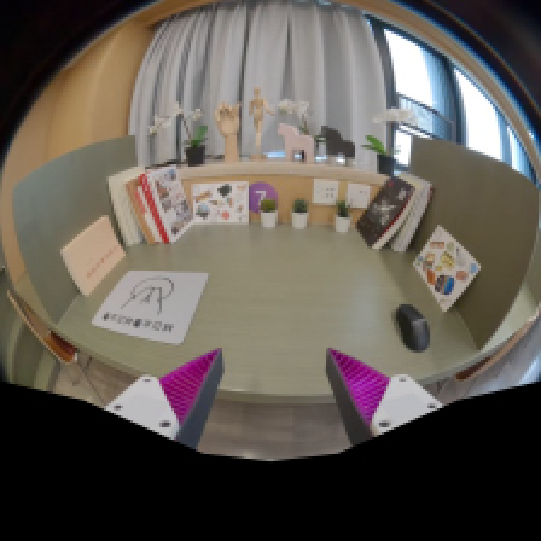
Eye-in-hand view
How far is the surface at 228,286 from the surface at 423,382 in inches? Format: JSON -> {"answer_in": 17.5}
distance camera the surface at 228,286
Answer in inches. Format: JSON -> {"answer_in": 17.8}
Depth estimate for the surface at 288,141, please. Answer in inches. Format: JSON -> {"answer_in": 25.7}
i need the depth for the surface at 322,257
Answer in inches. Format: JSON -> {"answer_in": 21.6}
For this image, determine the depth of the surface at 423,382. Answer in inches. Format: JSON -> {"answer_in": 10.0}
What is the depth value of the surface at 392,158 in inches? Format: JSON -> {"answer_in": 23.1}
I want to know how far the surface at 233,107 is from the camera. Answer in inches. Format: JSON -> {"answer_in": 21.8}
